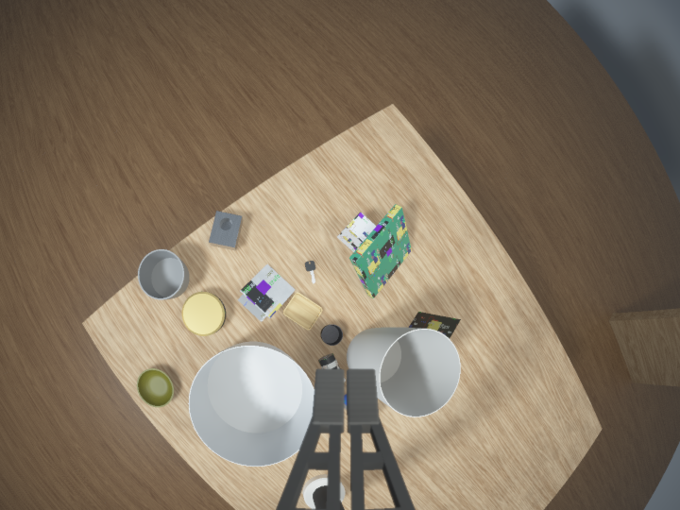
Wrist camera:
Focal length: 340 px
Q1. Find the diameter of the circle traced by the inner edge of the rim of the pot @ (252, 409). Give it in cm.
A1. 20

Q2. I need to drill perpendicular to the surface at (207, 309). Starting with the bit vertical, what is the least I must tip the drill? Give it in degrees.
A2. 0

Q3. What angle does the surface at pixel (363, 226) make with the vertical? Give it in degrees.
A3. 90

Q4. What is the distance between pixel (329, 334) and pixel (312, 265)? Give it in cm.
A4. 14

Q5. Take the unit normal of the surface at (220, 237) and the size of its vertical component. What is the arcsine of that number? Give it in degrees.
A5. 90

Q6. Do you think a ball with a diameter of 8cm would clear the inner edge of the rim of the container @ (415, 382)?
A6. yes

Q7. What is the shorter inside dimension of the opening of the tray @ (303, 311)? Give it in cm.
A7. 5

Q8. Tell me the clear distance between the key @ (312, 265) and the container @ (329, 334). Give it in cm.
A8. 9

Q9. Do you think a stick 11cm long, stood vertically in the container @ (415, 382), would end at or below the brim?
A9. yes

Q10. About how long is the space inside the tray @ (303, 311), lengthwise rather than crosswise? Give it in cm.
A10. 6

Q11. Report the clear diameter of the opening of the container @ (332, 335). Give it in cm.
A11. 4

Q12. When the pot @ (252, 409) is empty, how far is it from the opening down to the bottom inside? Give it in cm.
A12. 15

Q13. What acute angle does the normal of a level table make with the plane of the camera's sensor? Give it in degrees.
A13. 74

